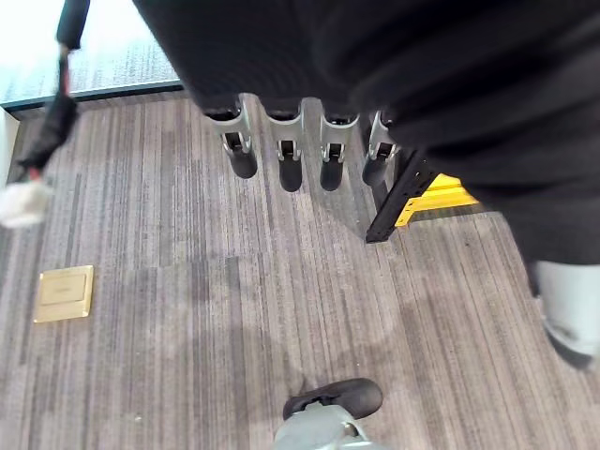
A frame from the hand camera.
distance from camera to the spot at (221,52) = 0.067 m.
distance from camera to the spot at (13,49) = 0.804 m.
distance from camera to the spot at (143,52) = 0.836 m.
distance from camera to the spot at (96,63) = 0.822 m.
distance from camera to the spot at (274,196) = 0.685 m.
